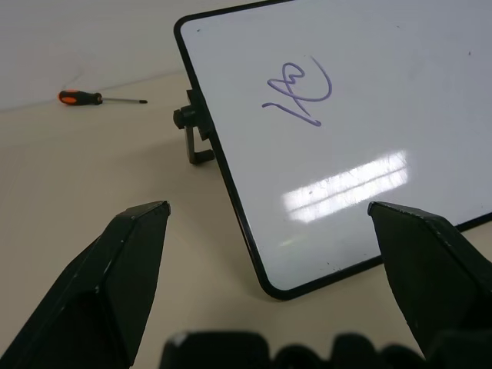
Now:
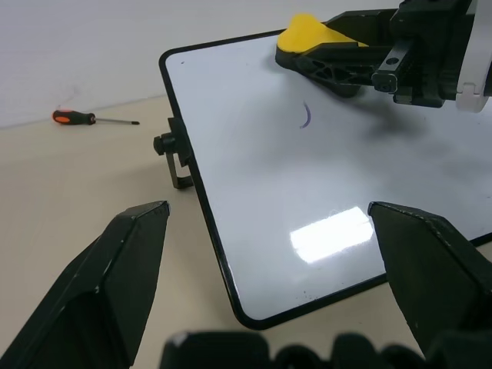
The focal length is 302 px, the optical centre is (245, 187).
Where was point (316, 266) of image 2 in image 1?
[340, 238]
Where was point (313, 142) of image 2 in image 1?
[334, 114]
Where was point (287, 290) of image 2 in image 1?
[312, 261]
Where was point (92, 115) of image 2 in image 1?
[99, 95]
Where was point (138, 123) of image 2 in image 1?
[146, 102]
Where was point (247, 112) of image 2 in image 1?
[266, 84]
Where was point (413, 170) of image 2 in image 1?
[435, 141]
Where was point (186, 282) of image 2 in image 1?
[207, 256]
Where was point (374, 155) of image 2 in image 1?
[396, 127]
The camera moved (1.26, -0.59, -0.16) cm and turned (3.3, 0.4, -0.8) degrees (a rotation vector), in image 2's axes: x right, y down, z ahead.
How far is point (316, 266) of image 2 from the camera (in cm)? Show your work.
Match in image 1: (340, 238)
Lens distortion: small
With the camera's turn undone = (340, 238) rotated by (-3.3, -0.4, 0.8) degrees = (338, 257)
Disparity in x = 338 − 316 = 22 px
Pixels from centre = 338 − 245 = 93 px
Depth = (focal length × move right − pixels from centre × move ahead) / disparity = (302 × 1.26 − 93 × (-0.16)) / 22 = (380.52 − (-14.88)) / 22 = 395.4 / 22 = 18.0 cm
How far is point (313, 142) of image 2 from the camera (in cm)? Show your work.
Match in image 1: (334, 114)
Lens distortion: small
With the camera's turn undone = (334, 114) rotated by (-3.3, -0.4, 0.8) degrees = (332, 134)
Disparity in x = 332 − 313 = 19 px
Pixels from centre = 332 − 245 = 87 px
Depth = (focal length × move right − pixels from centre × move ahead) / disparity = (302 × 1.26 − 87 × (-0.16)) / 19 = (380.52 − (-13.92)) / 19 = 394.44 / 19 = 20.8 cm
